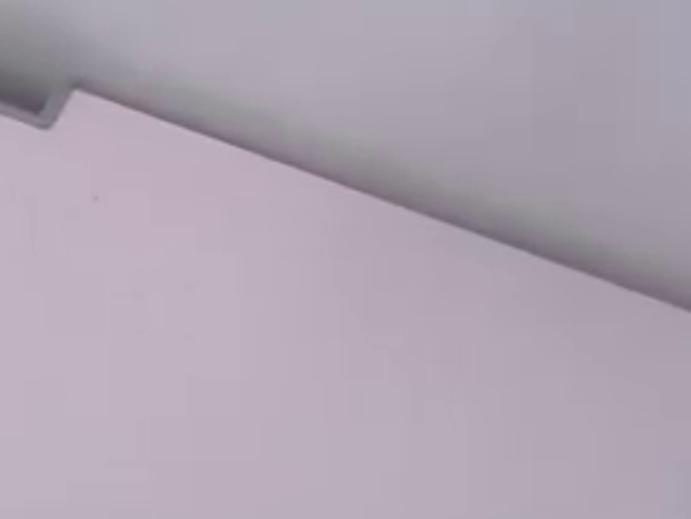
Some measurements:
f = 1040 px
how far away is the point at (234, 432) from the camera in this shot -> 16.3 inches
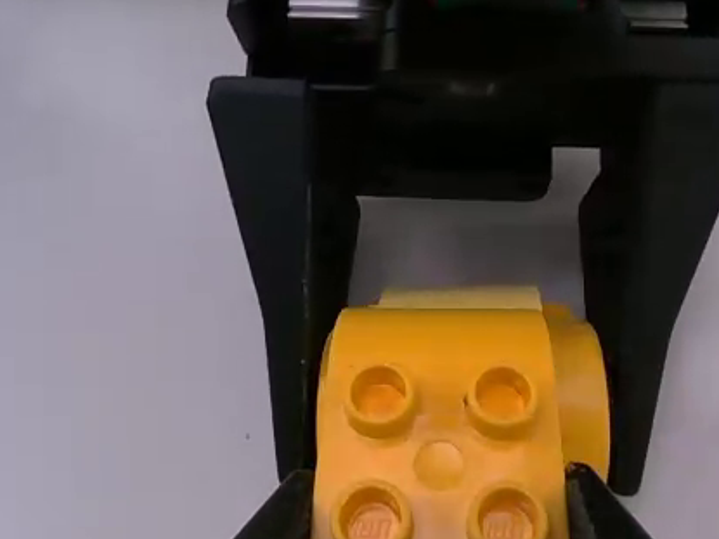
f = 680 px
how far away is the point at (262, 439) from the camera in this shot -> 6.4 inches
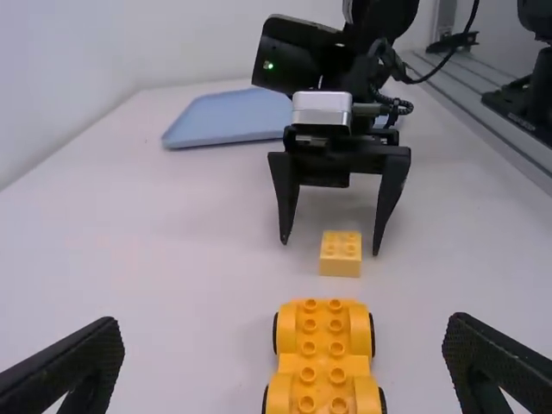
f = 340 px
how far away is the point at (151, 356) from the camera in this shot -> 9.0 inches
